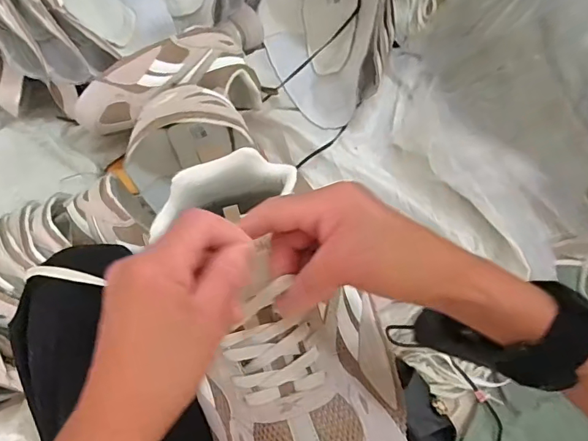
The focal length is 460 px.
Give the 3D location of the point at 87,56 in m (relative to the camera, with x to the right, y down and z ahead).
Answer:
(-0.307, -0.240, 0.642)

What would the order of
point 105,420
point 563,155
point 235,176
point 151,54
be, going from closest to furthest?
point 105,420 < point 235,176 < point 151,54 < point 563,155

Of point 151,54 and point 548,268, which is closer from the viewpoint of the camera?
point 151,54

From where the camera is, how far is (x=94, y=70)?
62.5 cm

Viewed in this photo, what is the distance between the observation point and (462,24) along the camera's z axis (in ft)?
2.65

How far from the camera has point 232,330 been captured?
29.4 centimetres

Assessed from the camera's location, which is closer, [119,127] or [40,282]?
[40,282]

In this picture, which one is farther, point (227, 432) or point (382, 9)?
point (382, 9)

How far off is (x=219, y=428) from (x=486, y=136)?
1.978 feet

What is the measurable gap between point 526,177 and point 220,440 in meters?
0.61

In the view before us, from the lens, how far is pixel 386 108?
0.82m

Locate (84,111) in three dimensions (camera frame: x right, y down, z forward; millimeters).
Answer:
(-314, -161, 642)

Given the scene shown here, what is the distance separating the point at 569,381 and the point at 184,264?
20.2cm

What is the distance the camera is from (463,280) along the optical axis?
250 mm

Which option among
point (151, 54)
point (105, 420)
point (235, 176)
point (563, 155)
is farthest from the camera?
point (563, 155)

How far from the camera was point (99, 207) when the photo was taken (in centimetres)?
53.1

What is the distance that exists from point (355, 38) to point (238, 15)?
0.19 m

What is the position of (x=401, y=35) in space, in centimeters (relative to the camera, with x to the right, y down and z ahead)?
(17.5, -31.8, 87.1)

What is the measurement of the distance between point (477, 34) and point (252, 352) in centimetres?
66.5

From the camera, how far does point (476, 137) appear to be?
29.48 inches

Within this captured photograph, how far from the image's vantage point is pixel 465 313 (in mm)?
253

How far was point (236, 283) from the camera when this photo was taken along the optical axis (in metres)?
0.22

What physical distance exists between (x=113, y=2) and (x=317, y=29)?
1.112 feet
